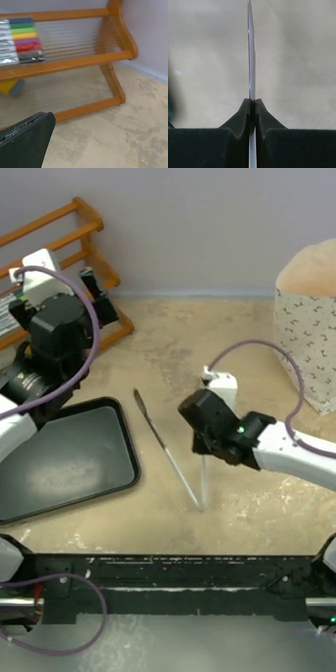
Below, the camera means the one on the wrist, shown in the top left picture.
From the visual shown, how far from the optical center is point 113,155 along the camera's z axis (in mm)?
495

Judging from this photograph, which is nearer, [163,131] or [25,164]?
[25,164]

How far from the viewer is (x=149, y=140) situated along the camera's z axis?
52.6 centimetres

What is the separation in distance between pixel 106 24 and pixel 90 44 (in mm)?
75

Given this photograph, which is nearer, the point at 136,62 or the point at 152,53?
the point at 152,53

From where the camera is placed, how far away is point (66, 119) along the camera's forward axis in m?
0.505

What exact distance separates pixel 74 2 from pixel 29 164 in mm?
460

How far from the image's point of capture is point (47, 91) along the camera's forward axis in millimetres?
550

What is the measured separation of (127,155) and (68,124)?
0.153 m

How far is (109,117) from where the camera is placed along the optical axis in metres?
0.543

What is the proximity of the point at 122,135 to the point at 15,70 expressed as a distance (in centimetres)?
28.6

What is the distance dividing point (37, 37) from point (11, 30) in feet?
0.149

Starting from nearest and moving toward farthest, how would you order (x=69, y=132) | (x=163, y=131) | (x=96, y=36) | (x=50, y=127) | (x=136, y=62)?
1. (x=50, y=127)
2. (x=96, y=36)
3. (x=69, y=132)
4. (x=163, y=131)
5. (x=136, y=62)

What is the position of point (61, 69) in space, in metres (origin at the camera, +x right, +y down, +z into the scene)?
(-0.038, -0.026, 0.402)

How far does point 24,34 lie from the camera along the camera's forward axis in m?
0.413

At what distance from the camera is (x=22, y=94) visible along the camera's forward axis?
53.4cm

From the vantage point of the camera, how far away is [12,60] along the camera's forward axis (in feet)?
1.258

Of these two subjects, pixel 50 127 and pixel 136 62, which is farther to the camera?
pixel 136 62

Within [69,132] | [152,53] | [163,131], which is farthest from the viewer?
[152,53]

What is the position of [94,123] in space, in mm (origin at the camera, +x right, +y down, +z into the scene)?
(27, 94, 528)

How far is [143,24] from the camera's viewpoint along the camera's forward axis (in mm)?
520

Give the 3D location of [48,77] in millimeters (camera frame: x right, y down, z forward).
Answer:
(-85, -17, 570)
